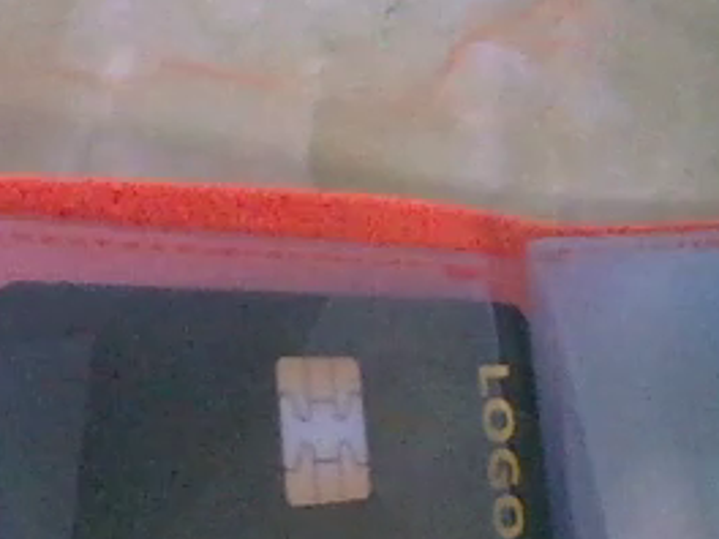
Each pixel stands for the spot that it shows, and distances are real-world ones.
<question>Quick check: how far is the spot at (189, 227) from the spot at (388, 341)? Reply in plain English.</question>
<answer>Approximately 19 mm.</answer>
<question>Let me know whether the spot at (388, 341) is farther from the camera than 46 mm.</question>
<answer>yep</answer>
<question>Tell me if the spot at (690, 322) is nearer to the camera than 200 mm.</question>
<answer>yep</answer>
